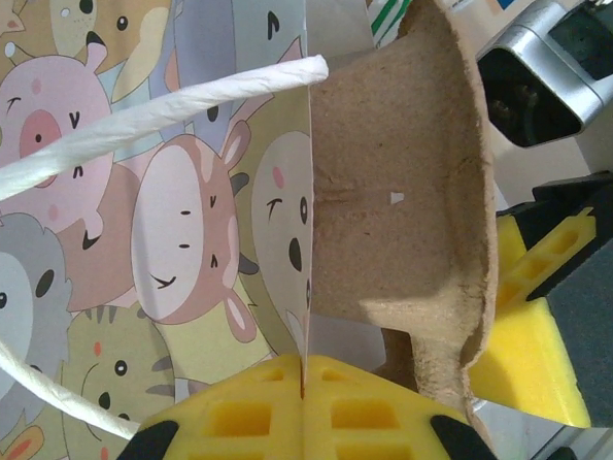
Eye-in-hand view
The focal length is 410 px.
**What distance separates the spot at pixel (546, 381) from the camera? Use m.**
Around 0.104 metres.

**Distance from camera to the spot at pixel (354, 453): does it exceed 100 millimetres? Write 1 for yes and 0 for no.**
0

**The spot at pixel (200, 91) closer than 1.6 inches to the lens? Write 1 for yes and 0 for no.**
0

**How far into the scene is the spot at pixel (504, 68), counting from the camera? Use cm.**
Somewhere near 13.6 centimetres.

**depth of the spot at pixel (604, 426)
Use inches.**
About 4.1 inches from the camera.

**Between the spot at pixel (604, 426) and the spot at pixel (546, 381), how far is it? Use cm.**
Best guess: 1.8 centimetres.

